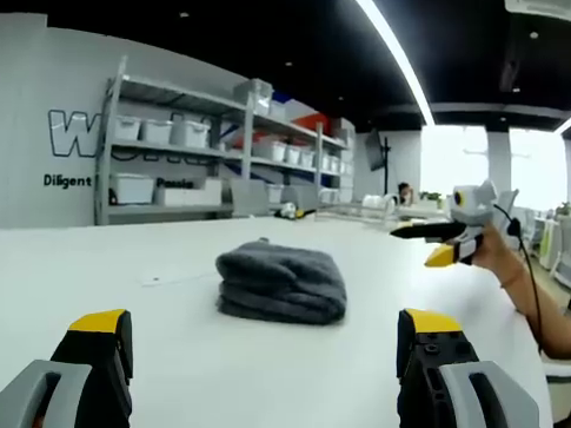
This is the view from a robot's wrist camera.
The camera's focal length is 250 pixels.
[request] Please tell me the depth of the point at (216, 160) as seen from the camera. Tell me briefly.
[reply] I'd estimate 10.0 feet.
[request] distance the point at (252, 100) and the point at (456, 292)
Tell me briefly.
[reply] About 9.1 feet apart.
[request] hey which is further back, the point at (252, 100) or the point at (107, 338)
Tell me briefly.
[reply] That's the point at (252, 100).
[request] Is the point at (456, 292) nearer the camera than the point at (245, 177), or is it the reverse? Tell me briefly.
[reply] Should be the point at (456, 292).
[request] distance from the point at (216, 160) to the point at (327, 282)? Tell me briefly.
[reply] approx 9.8 feet
